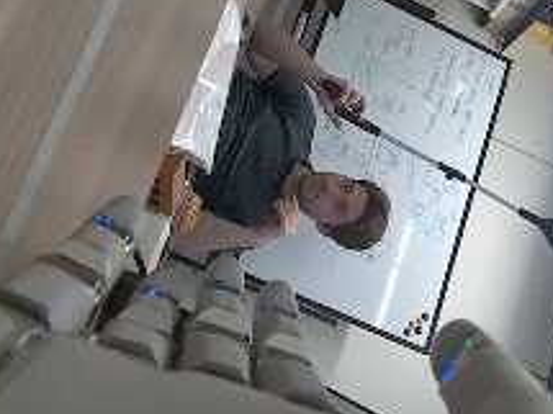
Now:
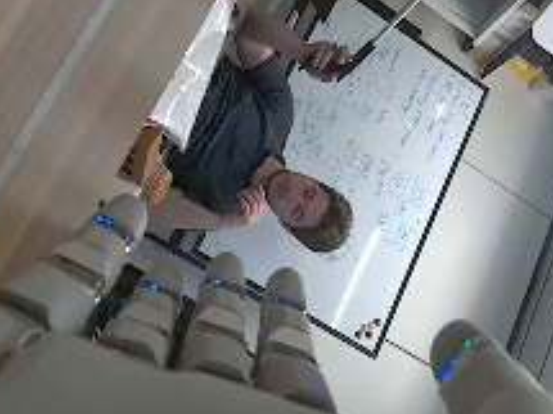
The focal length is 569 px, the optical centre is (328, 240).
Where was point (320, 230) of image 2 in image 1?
[364, 221]
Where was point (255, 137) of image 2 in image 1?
[280, 146]
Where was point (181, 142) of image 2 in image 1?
[206, 164]
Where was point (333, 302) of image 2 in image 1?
[374, 300]
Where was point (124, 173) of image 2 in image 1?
[152, 204]
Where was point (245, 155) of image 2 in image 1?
[272, 166]
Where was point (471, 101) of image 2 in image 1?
[495, 76]
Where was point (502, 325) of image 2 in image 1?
out of view
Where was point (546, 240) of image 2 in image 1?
out of view
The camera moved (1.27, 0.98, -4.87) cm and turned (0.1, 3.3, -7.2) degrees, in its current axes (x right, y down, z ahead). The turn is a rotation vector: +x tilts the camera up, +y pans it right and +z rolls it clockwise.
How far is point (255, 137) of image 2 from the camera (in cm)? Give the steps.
Match in image 1: (280, 146)
Lens distortion: small, but non-square pixels can throw off triangulation
Depth by eye ≈ 170.2 cm
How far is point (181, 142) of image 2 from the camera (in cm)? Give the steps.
Match in image 1: (206, 164)
Lens distortion: small, but non-square pixels can throw off triangulation
Depth by eye ≈ 82.6 cm
